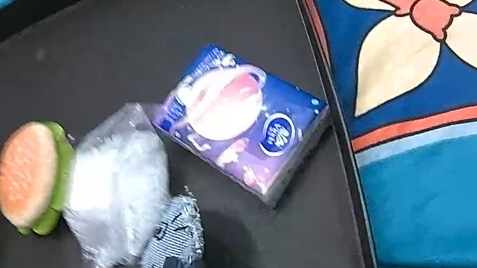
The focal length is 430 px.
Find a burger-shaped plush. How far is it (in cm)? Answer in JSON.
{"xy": [29, 177], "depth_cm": 21.9}
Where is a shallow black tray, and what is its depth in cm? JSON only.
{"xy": [72, 16], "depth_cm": 29.8}
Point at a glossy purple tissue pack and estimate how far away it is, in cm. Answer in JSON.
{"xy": [241, 125], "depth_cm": 18.8}
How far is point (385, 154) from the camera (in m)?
0.18
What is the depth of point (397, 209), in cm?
17.1
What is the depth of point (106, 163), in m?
0.20
